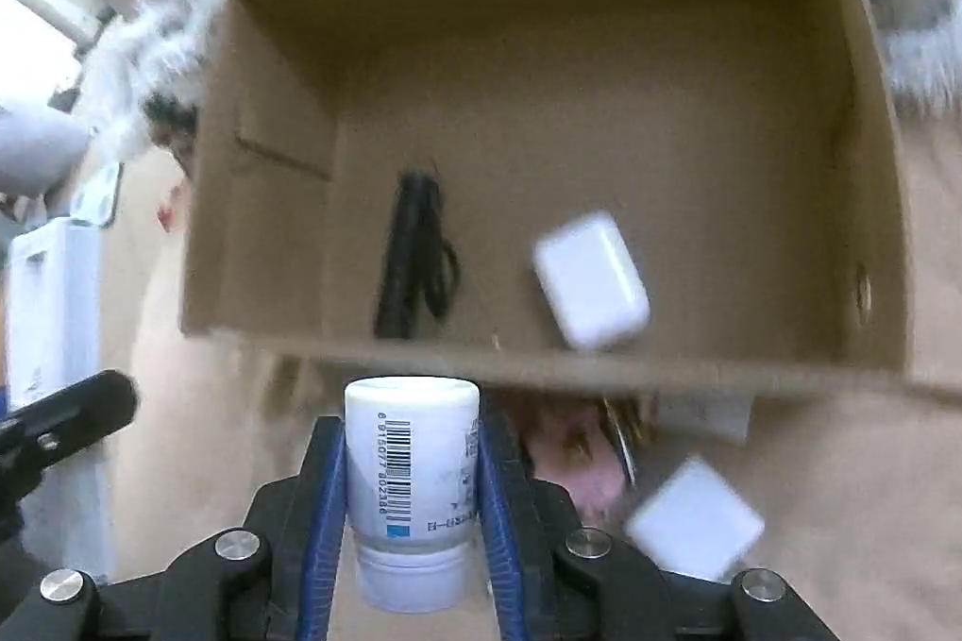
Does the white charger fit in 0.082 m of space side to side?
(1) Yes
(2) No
1
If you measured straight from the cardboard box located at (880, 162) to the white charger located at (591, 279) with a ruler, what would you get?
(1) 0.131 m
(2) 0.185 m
1
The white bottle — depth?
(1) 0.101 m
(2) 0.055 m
1
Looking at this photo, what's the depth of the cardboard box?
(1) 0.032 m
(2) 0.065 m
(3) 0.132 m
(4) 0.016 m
3
